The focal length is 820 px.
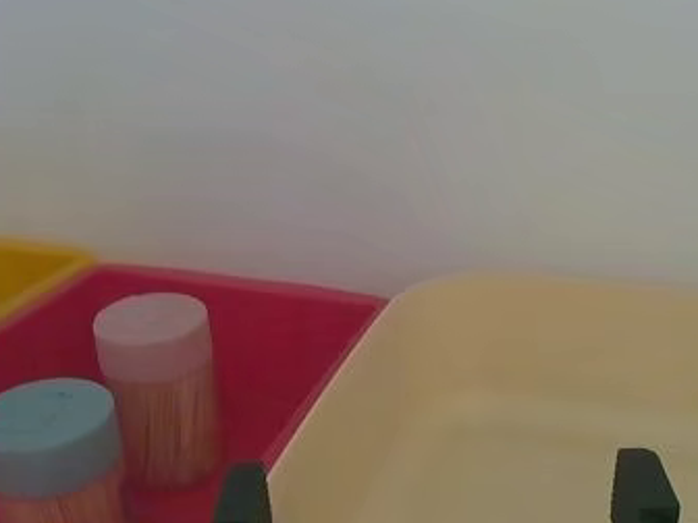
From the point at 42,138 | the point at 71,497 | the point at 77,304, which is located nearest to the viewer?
the point at 71,497

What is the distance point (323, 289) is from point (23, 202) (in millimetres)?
214

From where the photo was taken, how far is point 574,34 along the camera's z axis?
37.0cm

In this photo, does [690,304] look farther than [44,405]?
Yes

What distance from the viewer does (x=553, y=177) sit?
15.82 inches

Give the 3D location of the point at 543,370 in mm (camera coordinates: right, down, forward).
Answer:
(101, 57, 416)

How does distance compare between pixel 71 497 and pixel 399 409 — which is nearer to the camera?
pixel 71 497

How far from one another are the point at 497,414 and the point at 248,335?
0.14m

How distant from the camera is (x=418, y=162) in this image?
16.72 inches

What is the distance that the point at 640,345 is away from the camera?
39.5 centimetres

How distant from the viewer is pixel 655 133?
1.233ft

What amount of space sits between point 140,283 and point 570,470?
0.24 metres

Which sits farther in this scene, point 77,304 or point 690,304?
point 77,304

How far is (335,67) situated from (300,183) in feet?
0.22

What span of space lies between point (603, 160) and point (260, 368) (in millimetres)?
206

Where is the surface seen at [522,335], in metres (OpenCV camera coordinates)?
(0.089, 0.038, 0.413)

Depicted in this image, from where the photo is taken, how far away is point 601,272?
412 millimetres

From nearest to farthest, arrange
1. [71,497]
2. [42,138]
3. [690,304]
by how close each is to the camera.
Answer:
[71,497]
[690,304]
[42,138]

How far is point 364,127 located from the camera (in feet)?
1.40

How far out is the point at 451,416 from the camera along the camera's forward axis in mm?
422

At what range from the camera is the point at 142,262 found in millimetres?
506

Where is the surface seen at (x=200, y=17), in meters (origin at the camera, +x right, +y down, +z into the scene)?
(-0.075, -0.124, 0.434)

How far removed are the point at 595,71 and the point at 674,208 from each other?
3.01 inches
